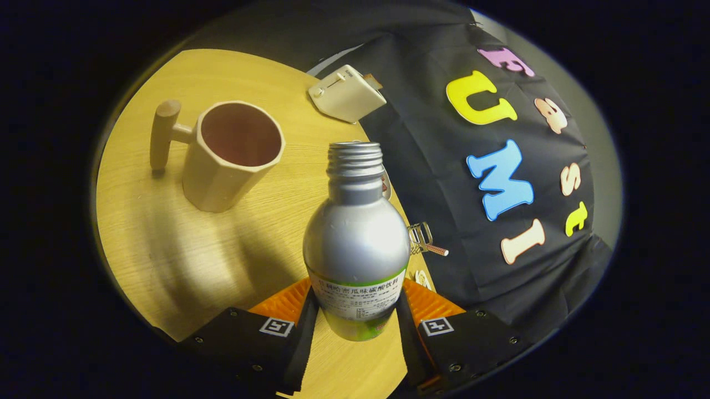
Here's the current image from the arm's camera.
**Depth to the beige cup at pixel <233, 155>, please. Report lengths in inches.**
7.3 in.

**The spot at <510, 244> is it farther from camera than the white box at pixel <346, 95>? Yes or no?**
yes

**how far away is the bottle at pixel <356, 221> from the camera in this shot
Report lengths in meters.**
Estimated at 0.083 m.

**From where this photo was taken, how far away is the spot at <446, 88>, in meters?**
Looks like 0.572 m.

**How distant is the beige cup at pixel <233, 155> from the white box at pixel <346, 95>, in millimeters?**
It's about 405 mm.

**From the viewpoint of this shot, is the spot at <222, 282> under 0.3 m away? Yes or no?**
yes

